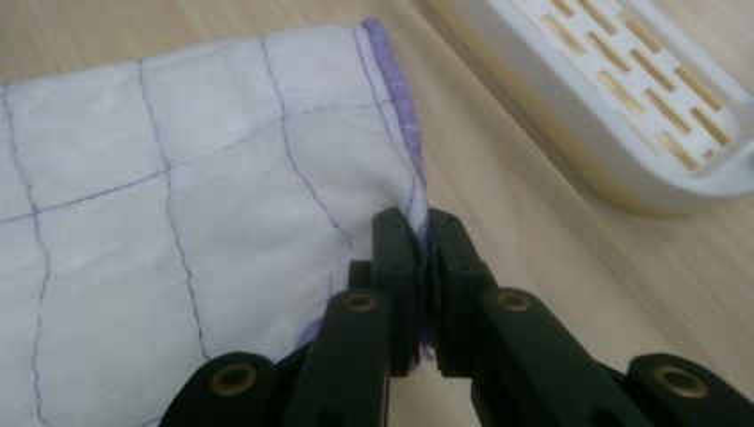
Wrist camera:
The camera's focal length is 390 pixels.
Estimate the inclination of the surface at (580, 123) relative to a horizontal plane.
82 degrees
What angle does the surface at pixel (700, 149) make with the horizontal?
0 degrees
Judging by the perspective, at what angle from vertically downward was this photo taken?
16 degrees
